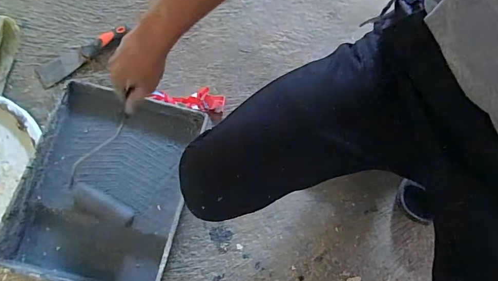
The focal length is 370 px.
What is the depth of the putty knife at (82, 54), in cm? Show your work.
Edges: (37, 78), (129, 30)
Actual size across the line of sight ≈ 20.6 cm
Size in the image = √((129 - 37)² + (78 - 30)²) = 104 px
Depth = focal length × actual size / size in the image = 370 × 20.6 / 104 = 73.3 cm
